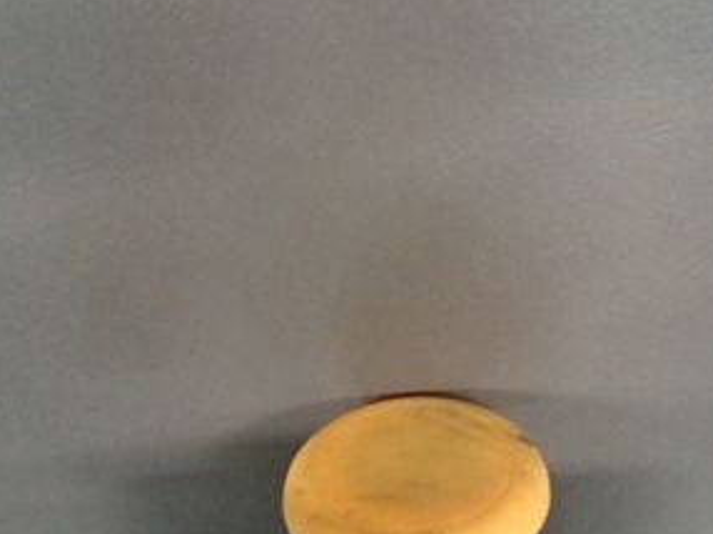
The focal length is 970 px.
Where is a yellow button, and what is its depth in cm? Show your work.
Location: (417, 492)
Endpoints: (285, 494), (549, 494)
Size in pixels = 549 - 285 = 264 px
Physical size ~ 3.8 cm
Distance from the camera = focal length * physical size / size in pixels = 970 * 3.8 / 264 = 14.0 cm
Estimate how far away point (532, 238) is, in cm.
14.7
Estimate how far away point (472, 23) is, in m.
0.136
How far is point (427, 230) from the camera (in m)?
0.147
